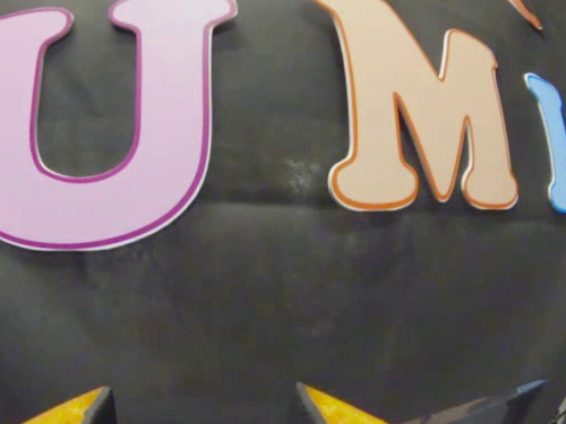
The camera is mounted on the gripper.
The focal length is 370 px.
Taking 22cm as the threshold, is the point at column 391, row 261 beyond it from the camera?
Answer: yes
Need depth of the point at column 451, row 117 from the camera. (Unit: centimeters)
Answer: About 39.2cm from the camera.
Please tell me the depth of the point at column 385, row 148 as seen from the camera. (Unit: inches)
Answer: Depth: 13.8in.
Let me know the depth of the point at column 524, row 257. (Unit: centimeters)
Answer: 44.2cm or so.
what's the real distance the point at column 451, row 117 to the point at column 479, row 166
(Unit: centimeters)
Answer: Roughly 7.6cm.
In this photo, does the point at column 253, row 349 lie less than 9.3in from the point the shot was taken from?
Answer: no
